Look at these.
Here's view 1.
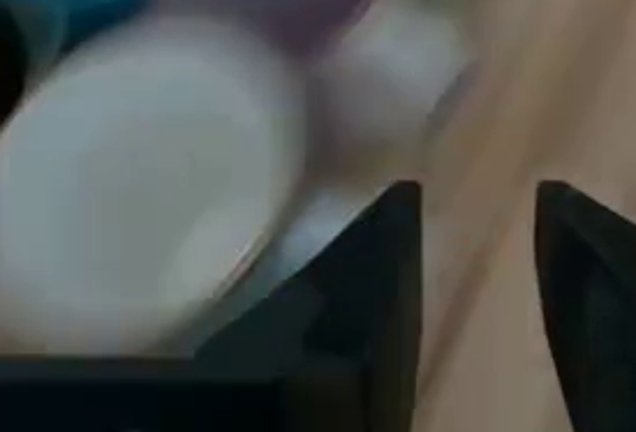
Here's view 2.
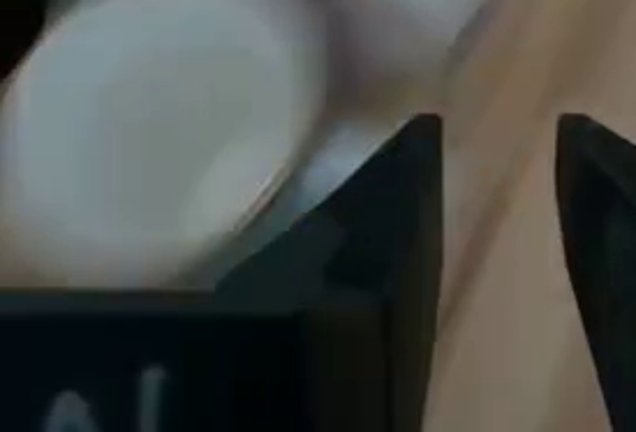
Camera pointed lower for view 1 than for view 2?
no
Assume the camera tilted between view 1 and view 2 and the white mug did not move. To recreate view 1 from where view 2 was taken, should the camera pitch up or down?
up
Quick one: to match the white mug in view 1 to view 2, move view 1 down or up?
up
